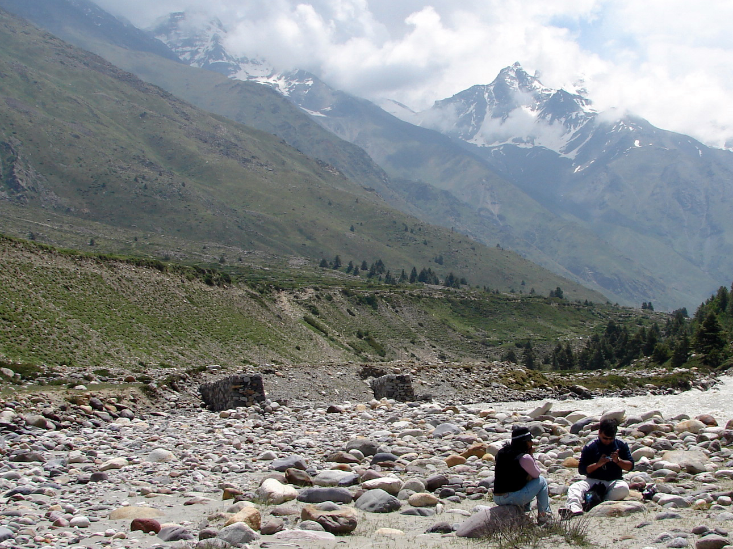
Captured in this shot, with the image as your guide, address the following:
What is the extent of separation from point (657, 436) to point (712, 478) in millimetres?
6379

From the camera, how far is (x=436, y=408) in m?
28.9

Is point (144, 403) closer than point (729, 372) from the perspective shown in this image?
Yes

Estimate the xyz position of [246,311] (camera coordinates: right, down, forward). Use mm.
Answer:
(-14307, 4455, 78959)

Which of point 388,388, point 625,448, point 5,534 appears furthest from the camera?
point 388,388

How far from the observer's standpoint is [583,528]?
387 inches

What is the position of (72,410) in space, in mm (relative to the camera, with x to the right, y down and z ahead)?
(-10183, 4755, 23200)

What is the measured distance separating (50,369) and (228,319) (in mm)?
36924

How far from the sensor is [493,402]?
1449 inches

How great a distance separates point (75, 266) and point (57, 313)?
13592 mm

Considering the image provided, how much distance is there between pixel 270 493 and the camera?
12.9 m

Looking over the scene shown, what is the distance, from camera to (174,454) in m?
18.1

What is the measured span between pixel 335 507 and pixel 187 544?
319 centimetres

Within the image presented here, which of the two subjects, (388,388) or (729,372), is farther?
(729,372)

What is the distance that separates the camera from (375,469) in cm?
1578

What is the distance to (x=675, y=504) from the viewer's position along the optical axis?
11.3 metres

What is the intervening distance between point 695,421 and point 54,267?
178 ft

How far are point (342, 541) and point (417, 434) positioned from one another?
1095cm

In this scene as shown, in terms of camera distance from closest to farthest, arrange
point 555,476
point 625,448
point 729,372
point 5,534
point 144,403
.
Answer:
1. point 5,534
2. point 625,448
3. point 555,476
4. point 144,403
5. point 729,372

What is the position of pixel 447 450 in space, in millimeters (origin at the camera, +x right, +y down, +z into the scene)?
(2348, 5108, 18511)

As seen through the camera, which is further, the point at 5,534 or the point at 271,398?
the point at 271,398

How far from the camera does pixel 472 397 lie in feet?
122

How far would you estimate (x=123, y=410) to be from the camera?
25.7 m
